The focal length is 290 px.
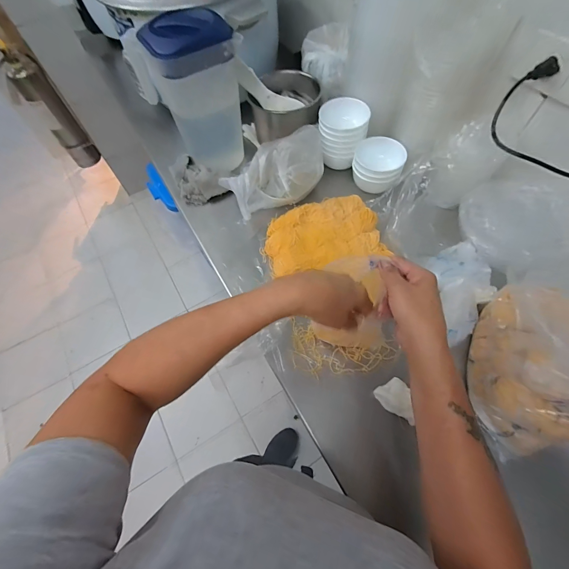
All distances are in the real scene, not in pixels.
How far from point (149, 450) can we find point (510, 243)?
137.9 centimetres

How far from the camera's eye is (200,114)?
0.629m

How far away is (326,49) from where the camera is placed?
732 millimetres

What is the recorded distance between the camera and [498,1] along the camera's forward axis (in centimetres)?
44.0

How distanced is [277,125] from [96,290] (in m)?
1.555

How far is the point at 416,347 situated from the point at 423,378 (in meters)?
0.032

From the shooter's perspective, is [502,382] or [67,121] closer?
[502,382]

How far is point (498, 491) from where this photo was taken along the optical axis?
25.9 cm

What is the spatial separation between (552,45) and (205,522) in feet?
2.510

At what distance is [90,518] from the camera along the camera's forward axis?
181 mm

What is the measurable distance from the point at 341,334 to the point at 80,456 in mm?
392

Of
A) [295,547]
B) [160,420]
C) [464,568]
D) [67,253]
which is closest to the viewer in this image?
[295,547]

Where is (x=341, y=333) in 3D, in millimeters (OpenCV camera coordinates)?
(101, 86, 505)

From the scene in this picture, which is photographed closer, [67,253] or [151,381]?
[151,381]

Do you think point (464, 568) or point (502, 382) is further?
point (502, 382)

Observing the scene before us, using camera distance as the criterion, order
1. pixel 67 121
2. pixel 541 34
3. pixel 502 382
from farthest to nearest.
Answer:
pixel 67 121, pixel 541 34, pixel 502 382

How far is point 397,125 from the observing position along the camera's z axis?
608 millimetres

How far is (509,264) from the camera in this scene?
0.504 metres

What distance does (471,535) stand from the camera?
248 mm

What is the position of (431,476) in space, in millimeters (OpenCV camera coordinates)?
(146, 191, 285)

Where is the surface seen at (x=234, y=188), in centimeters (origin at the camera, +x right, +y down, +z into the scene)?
(-10.2, -19.6, 59.1)

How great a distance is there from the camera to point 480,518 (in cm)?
25.0

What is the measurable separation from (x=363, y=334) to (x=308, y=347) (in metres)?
0.098
